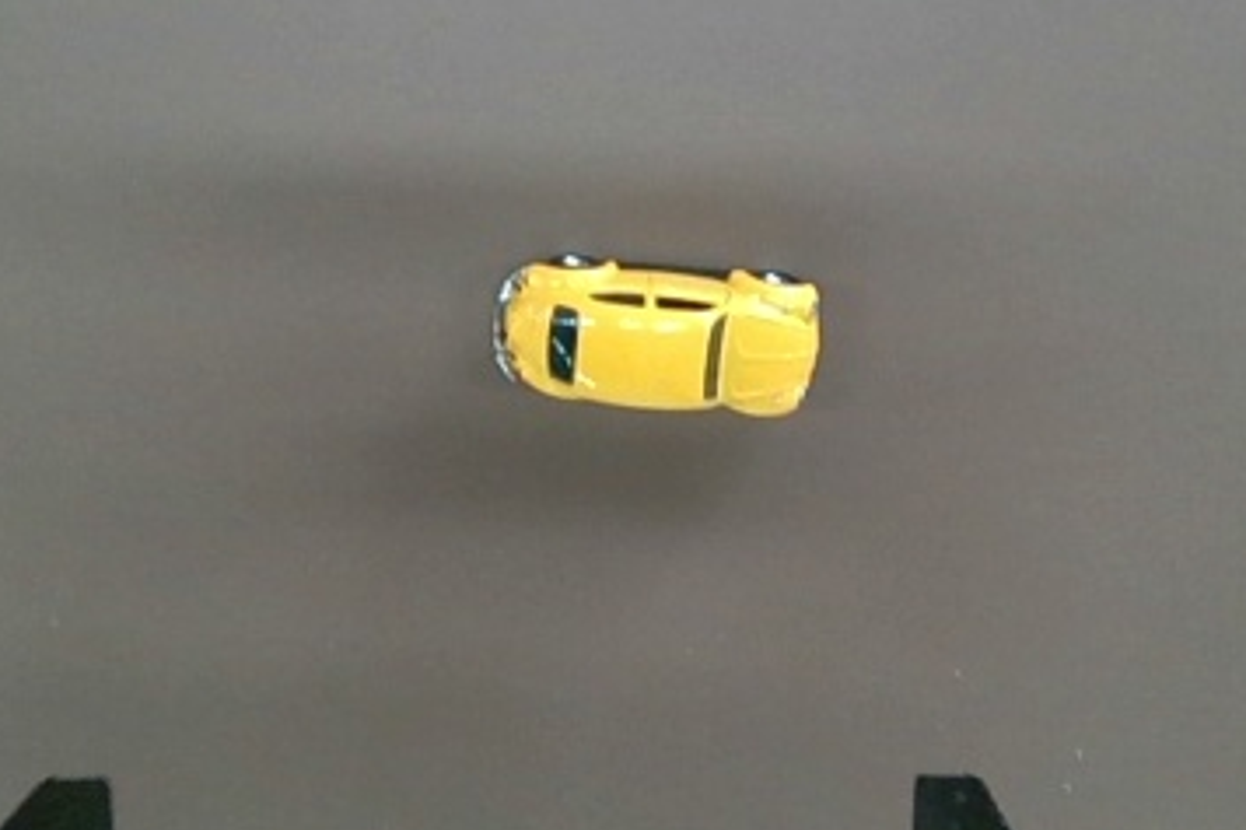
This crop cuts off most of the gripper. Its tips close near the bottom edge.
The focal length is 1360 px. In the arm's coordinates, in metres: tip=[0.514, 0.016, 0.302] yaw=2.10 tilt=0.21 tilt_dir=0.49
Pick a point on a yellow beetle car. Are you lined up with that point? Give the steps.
Yellow beetle car: pixel (596, 330)
Going straight down, the gripper lands at: (577, 196)
Error right in the image ≈ 0.006 m
Error up in the image ≈ -0.037 m
Image right, in the arm's axes = (cos(yaw), sin(yaw)) = (cos(2.10), sin(2.10)) = (-0.505, 0.863)
Image up, in the arm's axes = (-sin(yaw), cos(yaw)) = (-0.863, -0.505)
Move = error right * image right + error up * image up = 0.006 * (-0.505, 0.863) + (-0.037) * (-0.863, -0.505) = (0.029, 0.024) m
Goal = tip + move = (0.514, 0.016) + (0.029, 0.024) = (0.543, 0.040) m
Distance to move = sqrt(0.029^2 + 0.024^2) = 0.038 m
Lined up (within 0.02 m)? 0.038 >= 0.02, so no
